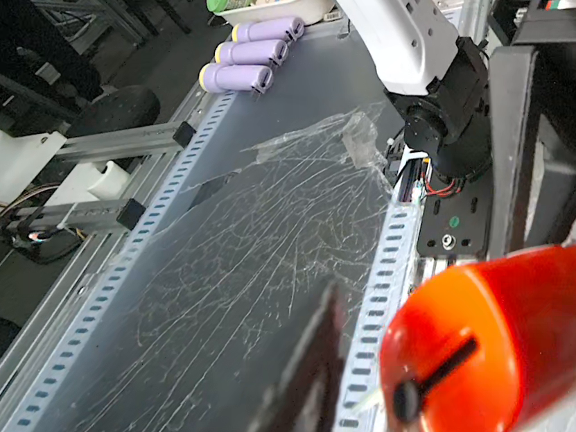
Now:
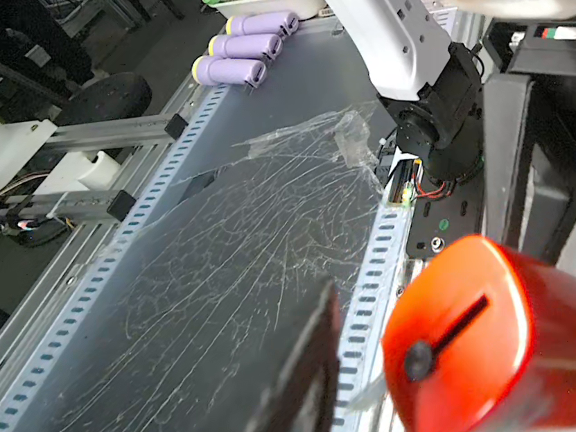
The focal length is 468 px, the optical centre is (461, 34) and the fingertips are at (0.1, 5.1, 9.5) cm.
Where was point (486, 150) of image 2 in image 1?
[497, 121]
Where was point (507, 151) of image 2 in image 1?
[513, 121]
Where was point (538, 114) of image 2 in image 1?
[543, 84]
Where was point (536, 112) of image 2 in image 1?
[542, 82]
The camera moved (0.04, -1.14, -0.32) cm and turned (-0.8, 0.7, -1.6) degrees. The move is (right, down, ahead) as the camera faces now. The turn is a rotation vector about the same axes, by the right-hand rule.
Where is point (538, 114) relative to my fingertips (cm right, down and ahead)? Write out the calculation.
Match in image 1: (543, 84)
Lens distortion: small
Corrected for the turn = (543, 84) rotated by (0.8, -0.7, 1.6) degrees = (536, 79)
Parallax in y = 79 − 114 = -35 px
Pixels from centre = 79 − 34 = 45 px
Depth = (focal length × move down − pixels from centre × move ahead) / parallax = (468 × (-1.14) − 45 × (-0.32)) / (-35) = (-533.52 − (-14.4)) / (-35) = -519.12 / (-35) = 14.8 cm
Right of the camera ≈ 2.4 cm
Down from the camera ≈ 2.4 cm
From the fingertips = (right, down, depth) − fingertips = (2.4, 2.4, 14.8) − (0.1, 5.1, 9.5) = (2.3, -2.7, 5.3) cm
Between the fingers? no
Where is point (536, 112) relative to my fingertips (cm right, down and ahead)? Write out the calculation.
Match in image 1: (542, 82)
Lens distortion: small
Corrected for the turn = (542, 82) rotated by (0.8, -0.7, 1.6) degrees = (535, 77)
Parallax in y = 77 − 112 = -35 px
Pixels from centre = 77 − 34 = 43 px
Depth = (focal length × move down − pixels from centre × move ahead) / parallax = (468 × (-1.14) − 43 × (-0.32)) / (-35) = (-533.52 − (-13.76)) / (-35) = -519.76 / (-35) = 14.9 cm
Right of the camera ≈ 2.4 cm
Down from the camera ≈ 2.3 cm
From the fingertips = (right, down, depth) − fingertips = (2.4, 2.3, 14.9) − (0.1, 5.1, 9.5) = (2.3, -2.8, 5.4) cm
Between the fingers? no
